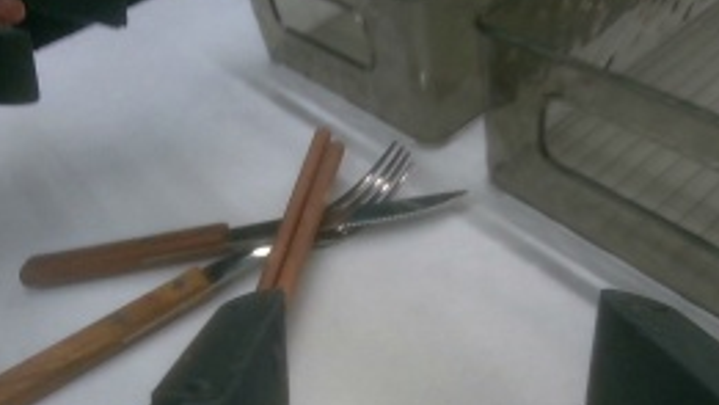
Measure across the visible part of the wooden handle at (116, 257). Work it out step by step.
Actual size ≈ 9.6 cm
Opposite edges: (20, 275), (226, 238)
Size in pixels = √((226 - 20)² + (275 - 238)²) = 209 px
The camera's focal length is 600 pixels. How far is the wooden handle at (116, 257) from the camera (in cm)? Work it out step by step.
Depth = focal length × actual size / size in pixels = 600 × 9.6 / 209 = 27.6 cm
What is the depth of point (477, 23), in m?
0.21
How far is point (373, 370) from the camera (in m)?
0.22
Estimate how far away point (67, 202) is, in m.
0.31
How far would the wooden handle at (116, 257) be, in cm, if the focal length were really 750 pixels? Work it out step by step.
Depth = focal length × actual size / size in pixels = 750 × 9.6 / 209 = 34.4 cm
